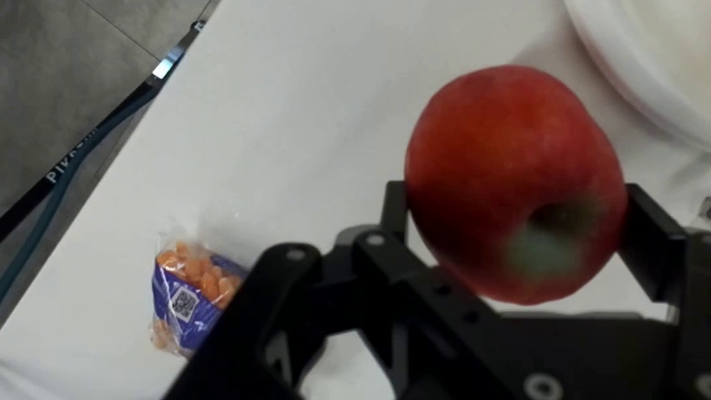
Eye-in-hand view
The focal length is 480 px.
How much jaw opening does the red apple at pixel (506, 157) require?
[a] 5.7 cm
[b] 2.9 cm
[a]
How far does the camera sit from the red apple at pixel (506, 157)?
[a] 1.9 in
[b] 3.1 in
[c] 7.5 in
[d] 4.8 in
[d]
